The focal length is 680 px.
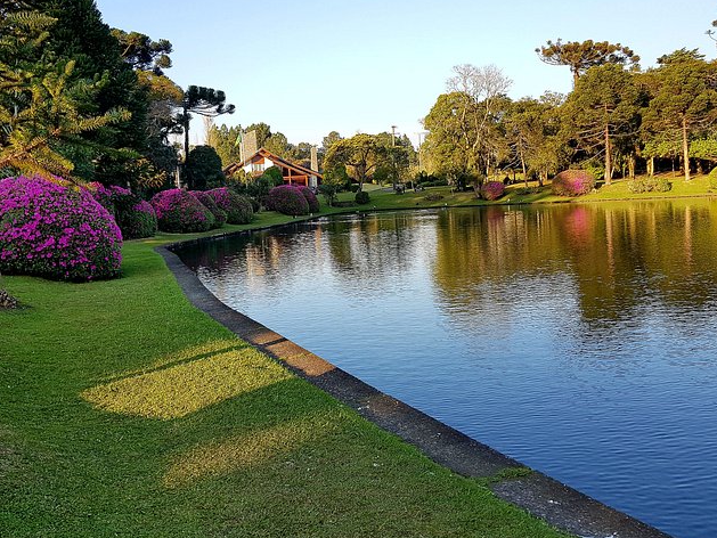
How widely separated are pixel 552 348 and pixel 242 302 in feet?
27.2

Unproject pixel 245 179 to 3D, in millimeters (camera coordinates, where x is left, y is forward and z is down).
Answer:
(10605, 63692, -8415)

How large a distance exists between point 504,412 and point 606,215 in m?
33.4

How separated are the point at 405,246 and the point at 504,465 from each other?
22917 millimetres

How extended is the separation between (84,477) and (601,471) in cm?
479

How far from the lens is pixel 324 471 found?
559 cm

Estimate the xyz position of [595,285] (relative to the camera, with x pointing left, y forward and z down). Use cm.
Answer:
(-573, 1677, 39)

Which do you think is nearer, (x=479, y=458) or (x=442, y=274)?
(x=479, y=458)

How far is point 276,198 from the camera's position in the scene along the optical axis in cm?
5705

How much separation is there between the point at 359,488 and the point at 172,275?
14.7 m

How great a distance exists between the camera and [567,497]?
209 inches

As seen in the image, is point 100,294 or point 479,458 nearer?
point 479,458

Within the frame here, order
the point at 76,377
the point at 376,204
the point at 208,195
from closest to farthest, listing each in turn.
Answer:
the point at 76,377, the point at 208,195, the point at 376,204

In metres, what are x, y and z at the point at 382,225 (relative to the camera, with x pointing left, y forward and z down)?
(-1.53, 44.07, -2.84)

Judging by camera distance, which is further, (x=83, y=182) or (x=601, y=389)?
(x=601, y=389)

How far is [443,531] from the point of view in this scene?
4582mm

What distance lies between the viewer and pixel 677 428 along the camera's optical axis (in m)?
7.92

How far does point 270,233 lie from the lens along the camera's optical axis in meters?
42.3

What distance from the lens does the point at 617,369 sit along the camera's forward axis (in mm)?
10107

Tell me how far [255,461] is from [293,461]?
1.03 feet

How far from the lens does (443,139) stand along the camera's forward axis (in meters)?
67.2

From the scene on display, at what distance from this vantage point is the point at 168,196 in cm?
3891

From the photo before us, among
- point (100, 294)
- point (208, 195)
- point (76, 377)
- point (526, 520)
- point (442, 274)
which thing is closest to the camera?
point (526, 520)
